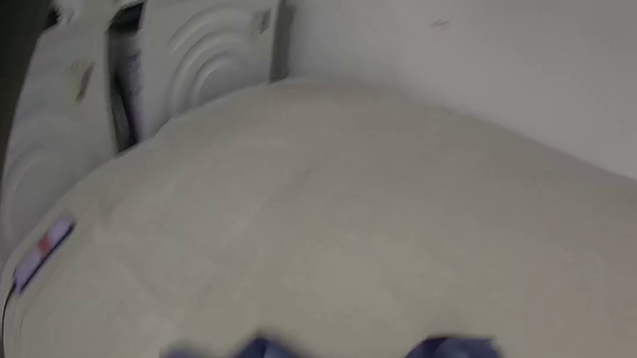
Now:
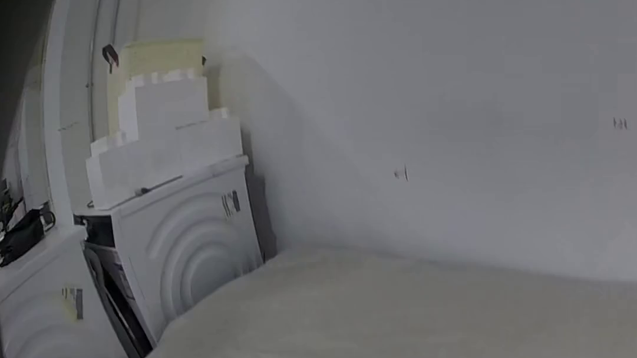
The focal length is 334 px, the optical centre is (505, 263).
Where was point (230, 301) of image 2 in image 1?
[242, 101]
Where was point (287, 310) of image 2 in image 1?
[303, 112]
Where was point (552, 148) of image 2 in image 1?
[590, 37]
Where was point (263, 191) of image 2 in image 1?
[290, 20]
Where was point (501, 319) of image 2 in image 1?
[513, 161]
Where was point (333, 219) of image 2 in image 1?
[357, 57]
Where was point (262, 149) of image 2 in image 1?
out of view
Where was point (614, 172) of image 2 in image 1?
out of view
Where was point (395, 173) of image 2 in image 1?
[434, 23]
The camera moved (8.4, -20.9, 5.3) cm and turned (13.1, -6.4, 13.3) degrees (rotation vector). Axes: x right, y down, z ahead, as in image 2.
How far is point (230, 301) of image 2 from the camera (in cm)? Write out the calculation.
Match in image 1: (242, 101)
Lens distortion: too large to triangulate
Depth by eye ≈ 71.8 cm
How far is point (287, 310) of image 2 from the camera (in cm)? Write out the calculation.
Match in image 1: (303, 112)
Lens distortion: too large to triangulate
Depth by eye ≈ 72.5 cm
